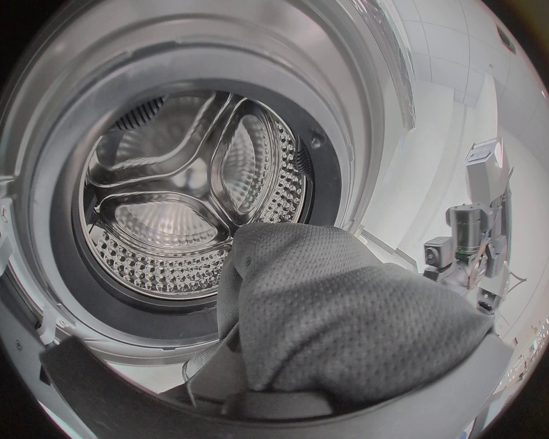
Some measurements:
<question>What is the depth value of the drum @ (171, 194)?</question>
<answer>302 mm</answer>
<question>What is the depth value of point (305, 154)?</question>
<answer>172 mm</answer>
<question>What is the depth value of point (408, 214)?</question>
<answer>1631 mm</answer>
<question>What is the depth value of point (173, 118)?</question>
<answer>232 mm</answer>
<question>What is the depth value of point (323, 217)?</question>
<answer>208 mm</answer>
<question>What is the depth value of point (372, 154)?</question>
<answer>160 mm</answer>
